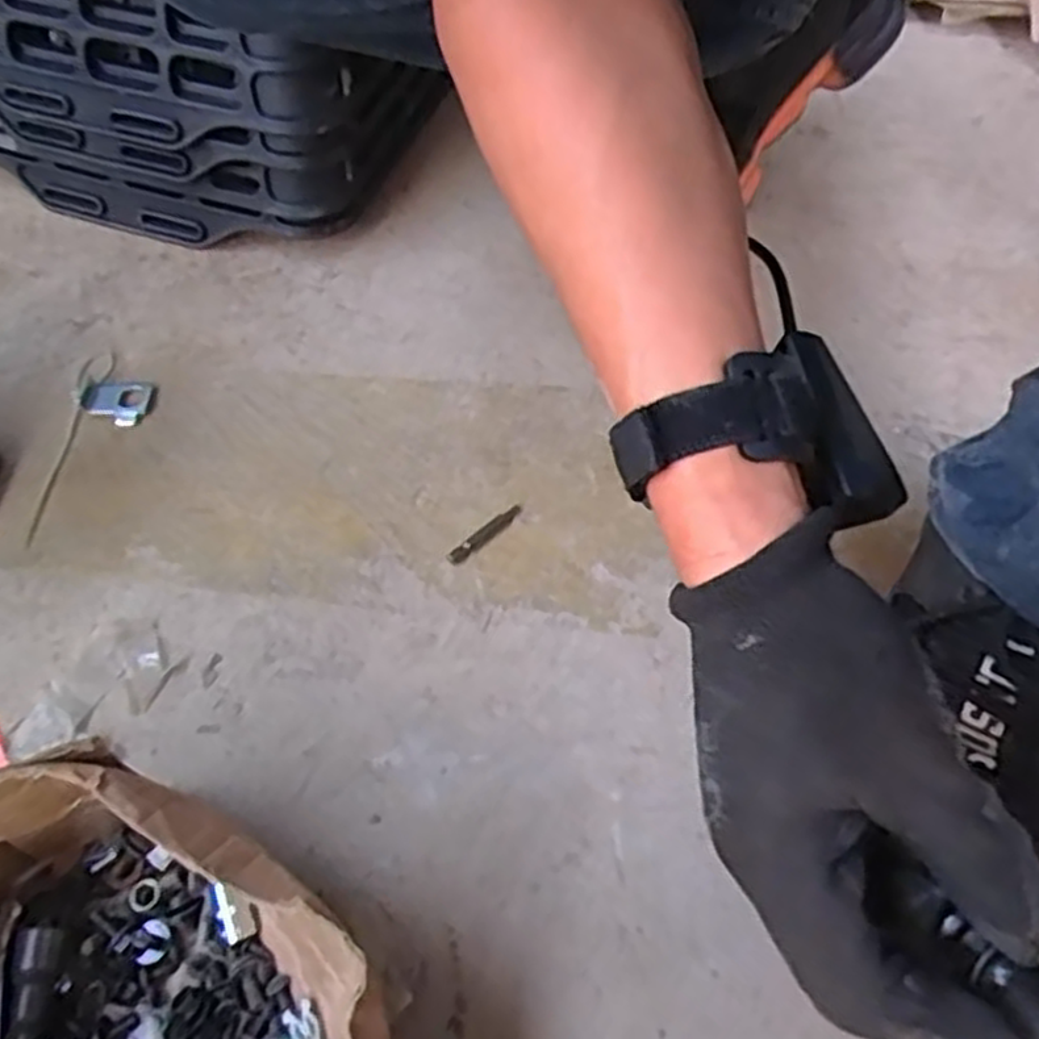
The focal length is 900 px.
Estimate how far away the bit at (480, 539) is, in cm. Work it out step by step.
Endpoints: (448, 563), (521, 505)
Physical span ≈ 5.0 cm
Span in pixels = sqrt((521 - 448)^2 + (563 - 505)^2) = 93 px
Distance = focal length * physical span / span in pixels = 900 * 5.0 / 93 = 48.4 cm
